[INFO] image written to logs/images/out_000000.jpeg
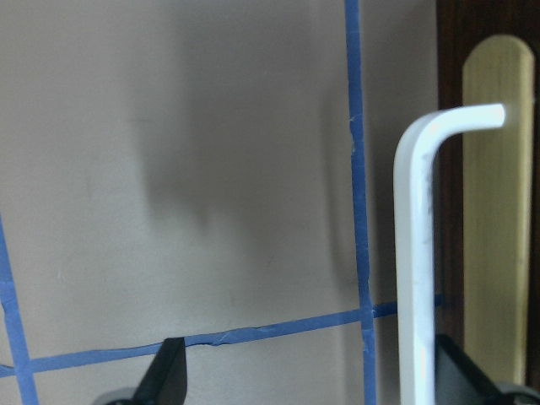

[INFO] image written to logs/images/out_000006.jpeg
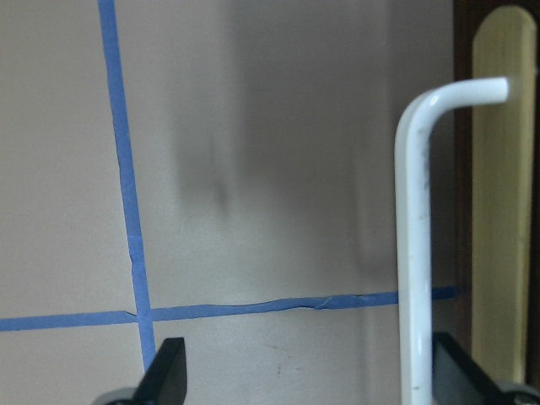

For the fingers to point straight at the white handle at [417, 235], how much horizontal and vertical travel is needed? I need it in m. 0.042 to the right / 0.047 up
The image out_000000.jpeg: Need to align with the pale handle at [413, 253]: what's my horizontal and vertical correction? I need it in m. 0.044 to the right / 0.038 up
